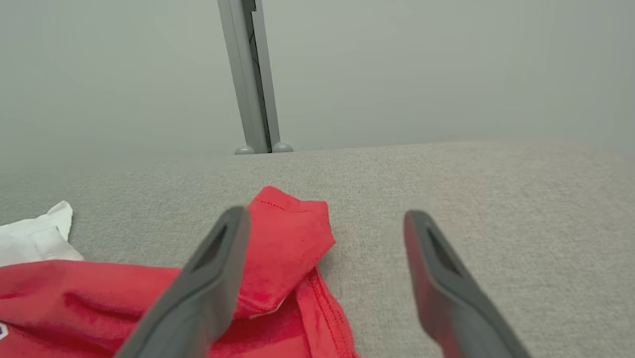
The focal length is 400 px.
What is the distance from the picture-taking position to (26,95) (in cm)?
69.2

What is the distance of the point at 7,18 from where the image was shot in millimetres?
630

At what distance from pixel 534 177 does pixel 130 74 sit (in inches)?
24.45

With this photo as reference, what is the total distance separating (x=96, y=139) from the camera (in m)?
0.73

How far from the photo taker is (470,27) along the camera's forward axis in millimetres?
601

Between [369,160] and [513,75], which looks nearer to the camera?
[369,160]

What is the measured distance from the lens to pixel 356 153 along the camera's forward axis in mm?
410

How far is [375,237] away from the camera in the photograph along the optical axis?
0.890ft

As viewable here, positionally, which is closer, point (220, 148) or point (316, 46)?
point (316, 46)

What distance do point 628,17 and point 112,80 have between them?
2.688 feet

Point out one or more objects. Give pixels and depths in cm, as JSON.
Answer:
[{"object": "garment", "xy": [19, 298], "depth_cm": 19.5}, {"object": "grey post", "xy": [240, 33], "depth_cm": 63.0}, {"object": "folded red sleeve", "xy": [288, 235], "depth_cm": 23.4}]

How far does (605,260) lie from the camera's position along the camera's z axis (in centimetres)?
23.7

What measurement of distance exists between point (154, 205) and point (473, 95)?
534 mm

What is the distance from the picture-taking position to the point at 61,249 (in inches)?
10.36

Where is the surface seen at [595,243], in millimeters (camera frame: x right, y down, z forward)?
(186, 43, 251)

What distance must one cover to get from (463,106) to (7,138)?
32.47 inches

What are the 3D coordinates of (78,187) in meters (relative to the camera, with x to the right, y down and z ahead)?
(-0.230, 0.008, 0.382)

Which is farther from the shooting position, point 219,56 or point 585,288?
point 219,56
